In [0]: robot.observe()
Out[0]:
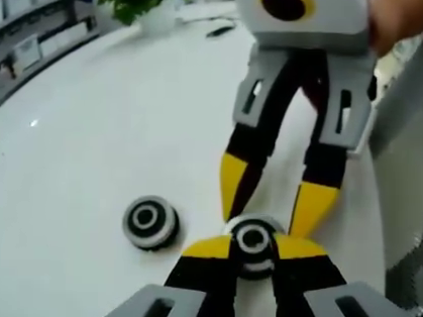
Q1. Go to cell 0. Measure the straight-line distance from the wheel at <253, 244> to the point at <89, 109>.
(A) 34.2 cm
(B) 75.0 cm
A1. (A) 34.2 cm

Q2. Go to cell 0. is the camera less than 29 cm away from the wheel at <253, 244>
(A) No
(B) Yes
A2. (B) Yes

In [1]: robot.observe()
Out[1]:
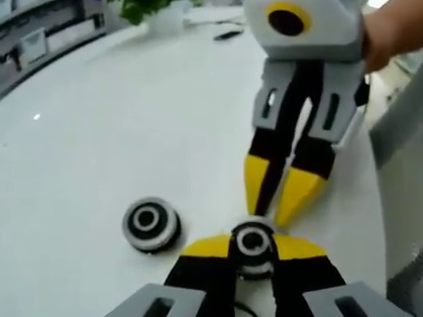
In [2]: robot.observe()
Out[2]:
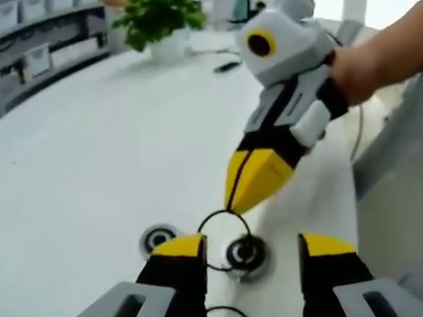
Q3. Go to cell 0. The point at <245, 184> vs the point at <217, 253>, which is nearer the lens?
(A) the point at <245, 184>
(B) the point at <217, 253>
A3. (B) the point at <217, 253>

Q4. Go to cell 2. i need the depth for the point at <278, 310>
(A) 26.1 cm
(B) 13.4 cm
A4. (B) 13.4 cm

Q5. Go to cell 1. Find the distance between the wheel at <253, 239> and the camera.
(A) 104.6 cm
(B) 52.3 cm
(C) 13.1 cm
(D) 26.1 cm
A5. (C) 13.1 cm

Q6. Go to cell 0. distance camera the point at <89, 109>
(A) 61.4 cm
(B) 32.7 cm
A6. (B) 32.7 cm

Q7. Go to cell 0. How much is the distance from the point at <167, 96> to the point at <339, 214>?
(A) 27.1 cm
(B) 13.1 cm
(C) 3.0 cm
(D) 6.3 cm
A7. (A) 27.1 cm

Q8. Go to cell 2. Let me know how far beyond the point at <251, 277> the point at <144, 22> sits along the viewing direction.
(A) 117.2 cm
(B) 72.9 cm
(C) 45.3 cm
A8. (C) 45.3 cm

